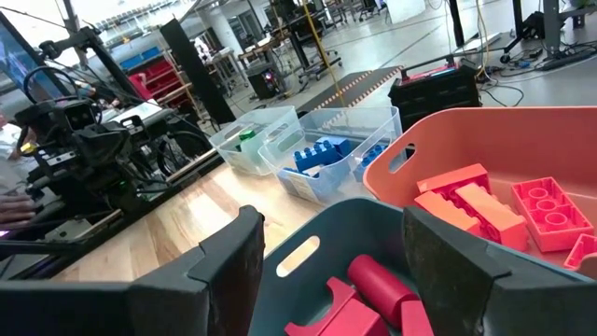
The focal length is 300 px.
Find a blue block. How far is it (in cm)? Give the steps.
Location: (318, 155)
Edge pixels: (295, 162), (335, 150)
Size in the image = sqrt((335 - 295)^2 + (162 - 150)^2) = 42 px
Real size: about 6.4 cm
Depth = focal length * real size / size in the image = 300 * 6.4 / 42 = 45.7 cm
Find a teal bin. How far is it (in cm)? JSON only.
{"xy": [295, 295], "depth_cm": 26.5}
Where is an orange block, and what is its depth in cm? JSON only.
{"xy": [430, 201], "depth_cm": 27.9}
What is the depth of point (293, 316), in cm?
26.4
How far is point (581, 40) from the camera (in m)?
2.358
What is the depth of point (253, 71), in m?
4.948
